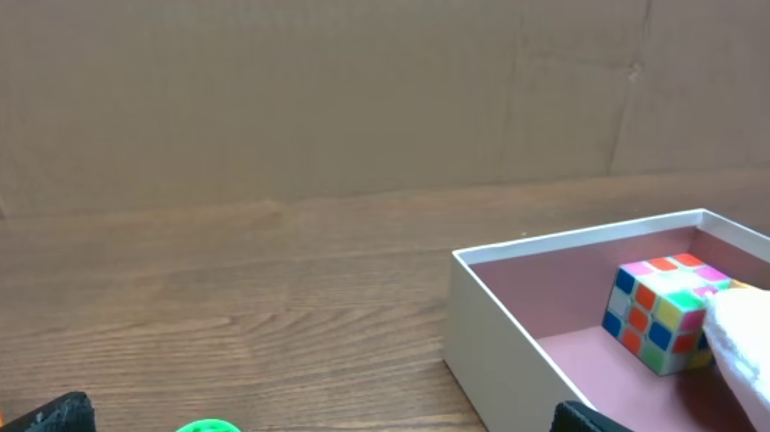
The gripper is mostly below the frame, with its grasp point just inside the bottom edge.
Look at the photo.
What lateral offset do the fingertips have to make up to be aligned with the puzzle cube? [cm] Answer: 22.1 right
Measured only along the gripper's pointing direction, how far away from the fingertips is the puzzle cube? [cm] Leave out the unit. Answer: 19.1
